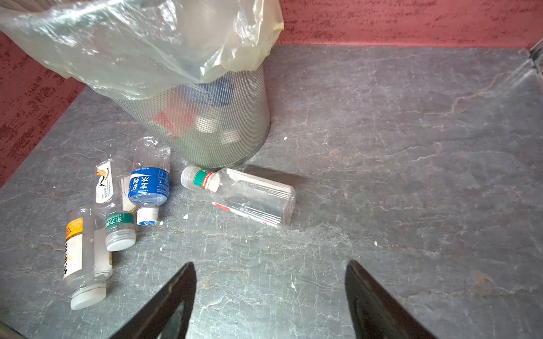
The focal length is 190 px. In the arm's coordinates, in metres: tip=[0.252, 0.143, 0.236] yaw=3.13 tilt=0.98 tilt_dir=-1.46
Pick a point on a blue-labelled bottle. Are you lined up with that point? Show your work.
Blue-labelled bottle: pixel (149, 184)
Where the gripper would land, going straight down: (293, 275)
Offset right in the image ≈ -0.237 m
Offset up in the image ≈ 0.133 m
Image right, in the arm's axes = (cos(yaw), sin(yaw)) = (cos(3.13), sin(3.13)) = (-1.000, 0.012)
Image up, in the arm's axes = (-sin(yaw), cos(yaw)) = (-0.012, -1.000)
Move = offset right × image right + offset up × image up = -0.237 × (-1.000, 0.012) + 0.133 × (-0.012, -1.000) = (0.235, -0.136) m
New position = tip + move = (0.252, 0.143) + (0.235, -0.136) = (0.487, 0.007) m
Length of the move = √(0.235² + (-0.136)²) = 0.272 m
Lined up (within 0.02 m)? 0.272 ≥ 0.02, so no
